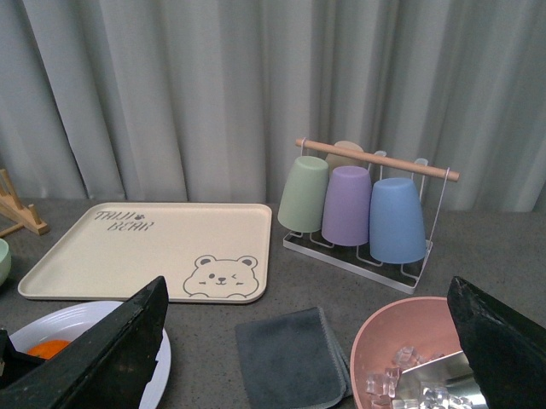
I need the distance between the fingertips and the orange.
around 43.7 cm
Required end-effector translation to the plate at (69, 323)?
27.0 cm to the left; 27.4 cm down; 22.3 cm forward
